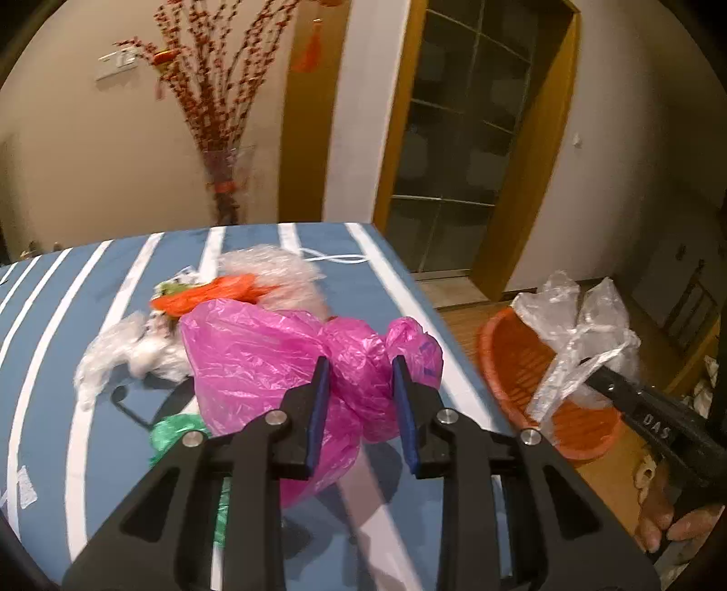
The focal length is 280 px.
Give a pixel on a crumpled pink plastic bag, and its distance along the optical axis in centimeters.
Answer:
(291,364), 12.7 centimeters

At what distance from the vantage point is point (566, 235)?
5.355ft

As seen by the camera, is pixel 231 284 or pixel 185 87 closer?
pixel 231 284

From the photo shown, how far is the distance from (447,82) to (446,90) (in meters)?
0.049

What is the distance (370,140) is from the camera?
0.864 meters

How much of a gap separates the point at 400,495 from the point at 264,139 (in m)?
0.932

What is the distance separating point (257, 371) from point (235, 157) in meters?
0.527

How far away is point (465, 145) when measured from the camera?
4.189 feet

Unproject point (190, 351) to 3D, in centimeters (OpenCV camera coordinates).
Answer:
(-9.5, 3.0, 13.2)

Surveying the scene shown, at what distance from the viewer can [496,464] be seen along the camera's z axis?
6.2 centimetres

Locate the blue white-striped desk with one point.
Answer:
(55, 346)

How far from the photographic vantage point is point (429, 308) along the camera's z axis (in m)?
0.371

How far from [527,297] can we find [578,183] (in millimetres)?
1890

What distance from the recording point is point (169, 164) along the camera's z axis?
2.217 ft

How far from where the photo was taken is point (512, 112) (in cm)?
119.3

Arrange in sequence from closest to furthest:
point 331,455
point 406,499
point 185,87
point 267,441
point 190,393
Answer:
point 267,441 < point 331,455 < point 406,499 < point 190,393 < point 185,87

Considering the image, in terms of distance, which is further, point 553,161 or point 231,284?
point 553,161

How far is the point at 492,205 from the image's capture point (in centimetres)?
160.1

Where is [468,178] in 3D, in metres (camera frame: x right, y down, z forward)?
(0.615, -0.684, 1.420)
